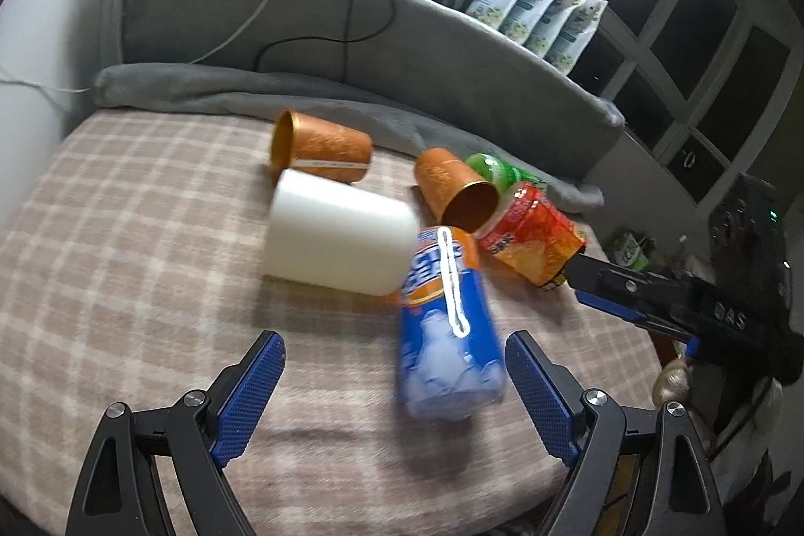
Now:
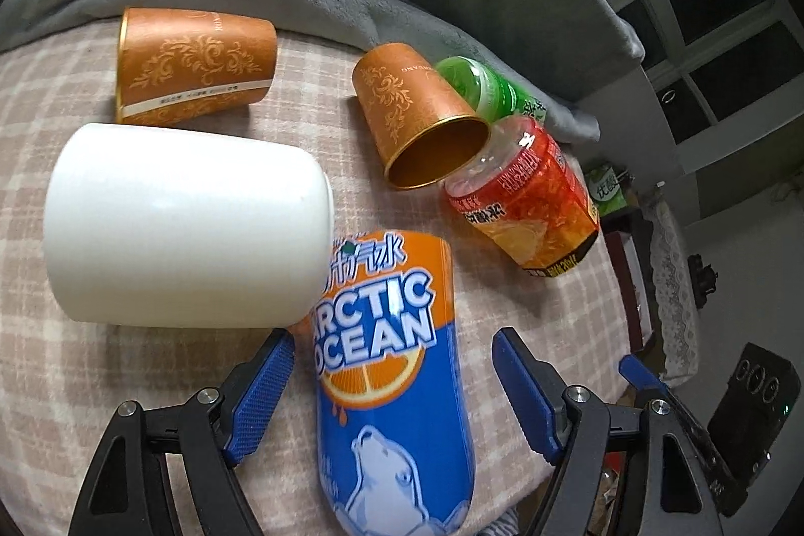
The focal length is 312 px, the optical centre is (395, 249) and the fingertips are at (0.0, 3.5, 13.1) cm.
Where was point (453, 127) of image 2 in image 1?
[477, 192]
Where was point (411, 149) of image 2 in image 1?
[452, 204]
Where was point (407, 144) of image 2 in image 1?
[450, 200]
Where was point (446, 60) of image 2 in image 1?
[471, 157]
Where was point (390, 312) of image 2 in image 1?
[441, 257]
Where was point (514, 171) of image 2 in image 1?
[514, 210]
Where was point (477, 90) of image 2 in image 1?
[491, 172]
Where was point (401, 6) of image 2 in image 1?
[438, 124]
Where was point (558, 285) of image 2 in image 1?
[576, 307]
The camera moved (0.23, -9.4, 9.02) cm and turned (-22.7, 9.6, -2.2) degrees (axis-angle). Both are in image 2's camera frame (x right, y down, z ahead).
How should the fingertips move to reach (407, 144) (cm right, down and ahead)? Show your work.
Same point in image 1: (450, 200)
Lens distortion: small
Without the rotation = (450, 200) rotated by (22.7, -9.6, 2.2) degrees = (406, 60)
Parallax in y = 60 - 144 = -84 px
Pixels from centre = 60 - 249 = -189 px
Depth = (focal length · move down - pixels from centre · move ahead) / parallax = (312 · (-9.4) - (-189) · 9.02) / (-84) = (-2932.8 - (-1704.78)) / (-84) = -1228.02 / (-84) = 14.6 cm
Right of the camera ≈ 0.6 cm
Down from the camera ≈ -5.2 cm
Offset = (right, down, depth) - fingertips = (0.6, -5.2, 14.6) - (0.0, 3.5, 13.1) = (0.6, -8.7, 1.5) cm
Would closing now pinch that exact spot? no
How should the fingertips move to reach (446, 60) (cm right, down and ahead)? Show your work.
Same point in image 1: (471, 157)
Lens distortion: too large to triangulate
Depth ≈ 20.5 cm
Right of the camera ≈ 3.9 cm
Down from the camera ≈ -14.6 cm
Offset = (right, down, depth) - fingertips = (3.9, -14.6, 20.5) - (0.0, 3.5, 13.1) = (3.9, -18.1, 7.4) cm
Would closing now pinch that exact spot? no
